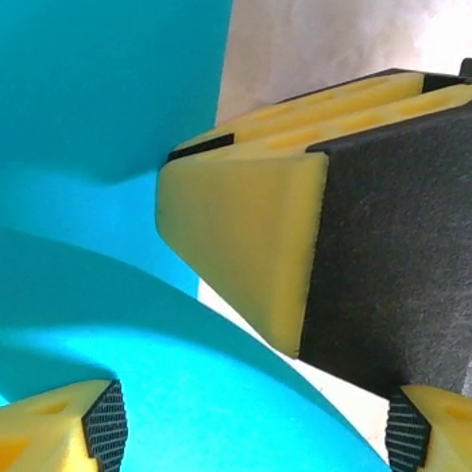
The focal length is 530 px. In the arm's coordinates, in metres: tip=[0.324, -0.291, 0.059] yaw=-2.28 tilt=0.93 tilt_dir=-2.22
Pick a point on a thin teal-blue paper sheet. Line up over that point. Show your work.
Thin teal-blue paper sheet: at (28, 34)
Where the gripper would land: (202, 378)
Offset right in the image ≈ -0.007 m
Offset up in the image ≈ 0.061 m
Image right, in the arm's axes = (cos(yaw), sin(yaw)) = (cos(-2.28), sin(-2.28)) = (-0.651, -0.759)
Image up, in the arm's axes = (-sin(yaw), cos(yaw)) = (0.759, -0.651)
Move = offset right × image right + offset up × image up = -0.007 × (-0.651, -0.759) + 0.061 × (0.759, -0.651) = (0.051, -0.034) m
New position = tip + move = (0.324, -0.291) + (0.051, -0.034) = (0.375, -0.325) m
Distance to move = √(0.051² + (-0.034)²) = 0.061 m
Lined up to begin with (within 0.02 m)? 0.061 ≥ 0.02, so no
